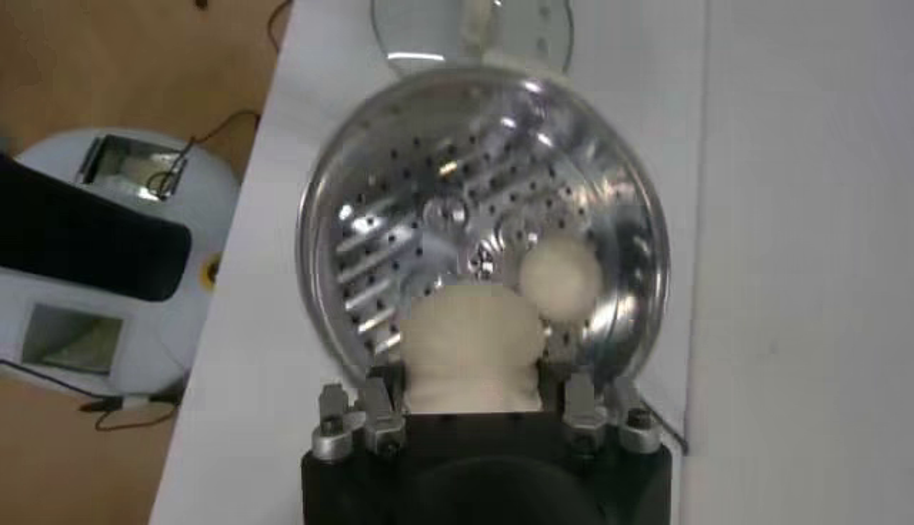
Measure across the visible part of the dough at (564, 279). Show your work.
Actual size ≈ 7.4 cm
Edge pixels: (533, 248), (593, 309)
Size in the image = √((593 − 533)² + (309 − 248)²) = 86 px
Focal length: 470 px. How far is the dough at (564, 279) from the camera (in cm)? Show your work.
Distance from the camera = focal length × actual size / size in the image = 470 × 7.4 / 86 = 40.4 cm
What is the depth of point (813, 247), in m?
0.643
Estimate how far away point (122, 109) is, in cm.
129.1
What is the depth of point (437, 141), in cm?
44.6
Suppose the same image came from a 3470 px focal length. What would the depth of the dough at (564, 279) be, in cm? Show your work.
Distance from the camera = focal length × actual size / size in the image = 3470 × 7.4 / 86 = 298.6 cm
